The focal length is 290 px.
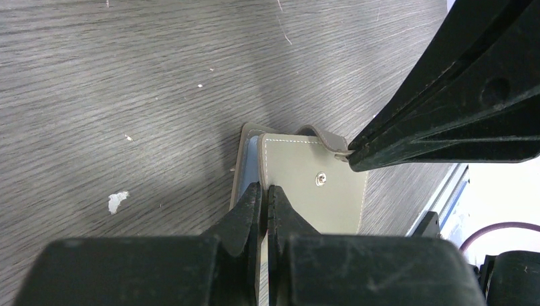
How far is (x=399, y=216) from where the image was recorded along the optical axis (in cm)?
32.4

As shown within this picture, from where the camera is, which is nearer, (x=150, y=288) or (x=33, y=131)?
(x=150, y=288)

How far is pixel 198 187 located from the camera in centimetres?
14.8

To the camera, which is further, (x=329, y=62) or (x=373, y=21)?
(x=373, y=21)

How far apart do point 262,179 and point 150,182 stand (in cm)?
5.1

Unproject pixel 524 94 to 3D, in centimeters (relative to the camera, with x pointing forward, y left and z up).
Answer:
(8.0, -7.1, 1.6)

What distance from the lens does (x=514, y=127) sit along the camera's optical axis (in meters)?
0.115

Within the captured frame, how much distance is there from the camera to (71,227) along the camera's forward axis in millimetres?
110

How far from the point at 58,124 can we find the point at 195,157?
0.059m

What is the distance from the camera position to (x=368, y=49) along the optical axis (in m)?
0.268

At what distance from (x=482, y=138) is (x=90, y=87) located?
16.2cm

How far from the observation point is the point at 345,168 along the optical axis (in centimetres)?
19.0

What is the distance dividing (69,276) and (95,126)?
3.95 inches

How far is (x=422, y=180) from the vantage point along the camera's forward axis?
37.3 cm

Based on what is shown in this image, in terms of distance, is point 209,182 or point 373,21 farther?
point 373,21

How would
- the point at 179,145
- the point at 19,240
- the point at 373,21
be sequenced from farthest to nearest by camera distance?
the point at 373,21, the point at 179,145, the point at 19,240

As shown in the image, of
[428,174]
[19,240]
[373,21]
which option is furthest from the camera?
[428,174]

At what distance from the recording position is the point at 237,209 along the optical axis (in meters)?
0.106

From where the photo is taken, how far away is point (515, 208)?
511mm

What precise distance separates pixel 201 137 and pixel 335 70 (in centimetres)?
13.3

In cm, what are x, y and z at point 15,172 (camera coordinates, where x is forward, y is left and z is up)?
(9.8, 8.8, -0.7)

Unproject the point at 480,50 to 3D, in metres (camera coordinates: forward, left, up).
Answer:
(0.094, -0.069, 0.034)

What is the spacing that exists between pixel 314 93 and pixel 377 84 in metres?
0.101
